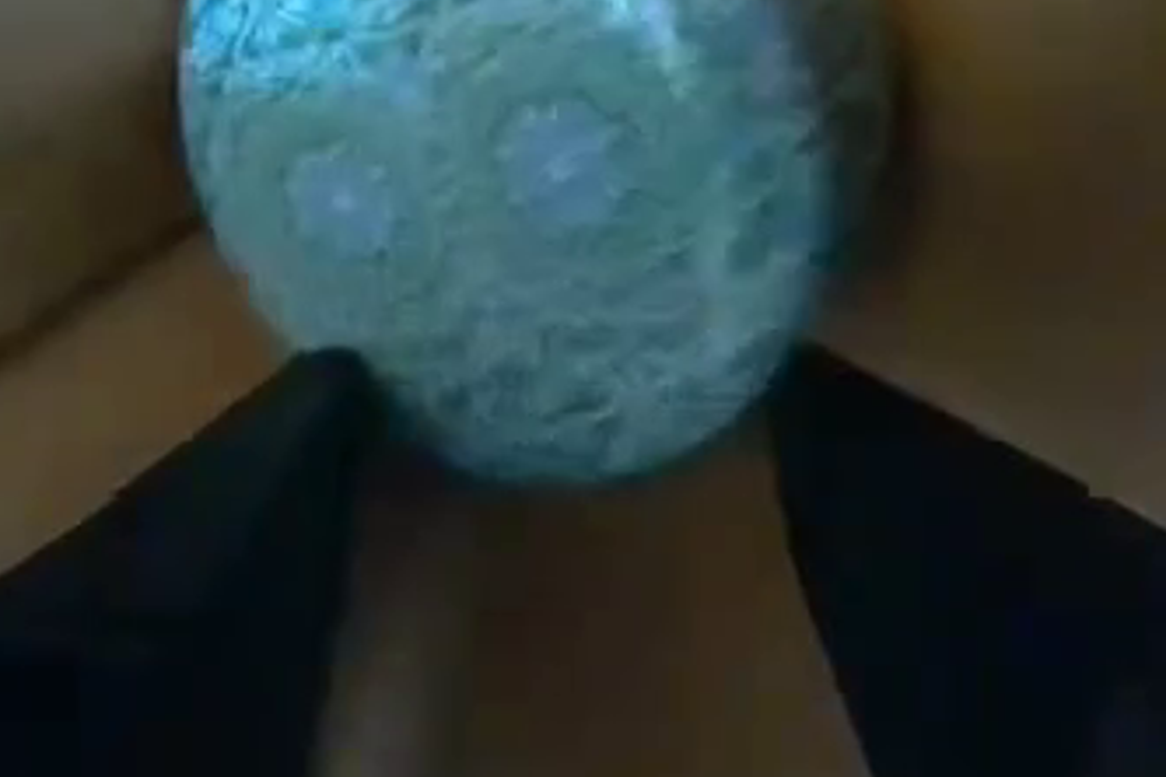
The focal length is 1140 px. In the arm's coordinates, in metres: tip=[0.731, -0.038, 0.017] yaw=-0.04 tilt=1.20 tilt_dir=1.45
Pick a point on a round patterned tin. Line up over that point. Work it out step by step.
Round patterned tin: pixel (530, 71)
Spot straight below the gripper: (585, 427)
Gap right in the image ≈ -0.012 m
Gap up in the image ≈ 0.012 m
Image right, in the arm's axes = (cos(yaw), sin(yaw)) = (cos(-0.04), sin(-0.04)) = (0.999, -0.040)
Image up, in the arm's axes = (-sin(yaw), cos(yaw)) = (0.040, 0.999)
Move = gap right × image right + gap up × image up = -0.012 × (0.999, -0.040) + 0.012 × (0.040, 0.999) = (-0.012, 0.012) m
Goal = tip + move = (0.731, -0.038) + (-0.012, 0.012) = (0.719, -0.026) m
Length of the move = √((-0.012)² + 0.012²) = 0.017 m
Lined up before moving (within 0.02 m)? 0.017 < 0.02, so yes
